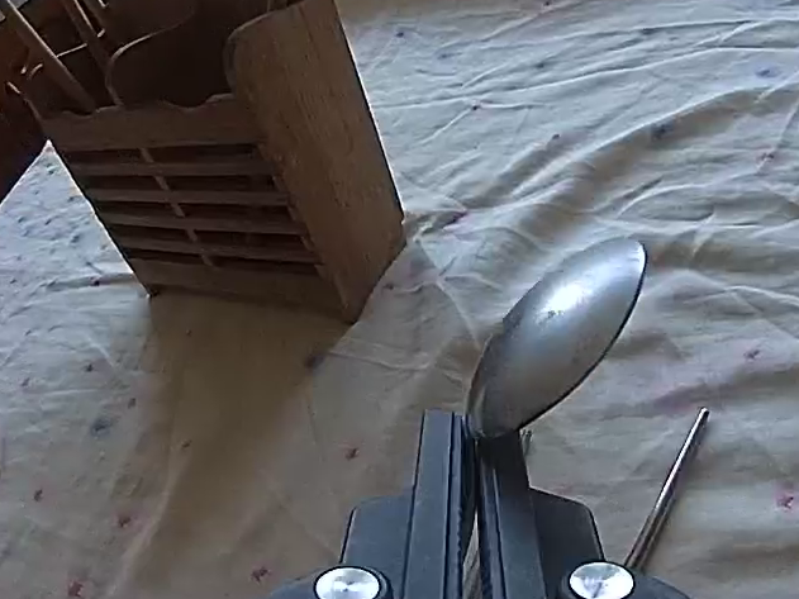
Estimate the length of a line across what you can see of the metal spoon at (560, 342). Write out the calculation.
True span ≈ 1.4 cm
Endpoints: (517, 304), (592, 371)
Span in the image = √((592 - 517)² + (371 - 304)²) = 101 px
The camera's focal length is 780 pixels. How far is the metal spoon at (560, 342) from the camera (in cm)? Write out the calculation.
Depth = focal length × true span / span in the image = 780 × 1.4 / 101 = 10.8 cm
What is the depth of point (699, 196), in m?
0.344
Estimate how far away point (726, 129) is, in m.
0.378
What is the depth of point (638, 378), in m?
0.278
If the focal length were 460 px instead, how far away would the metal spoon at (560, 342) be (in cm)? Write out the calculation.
Depth = focal length × true span / span in the image = 460 × 1.4 / 101 = 6.4 cm
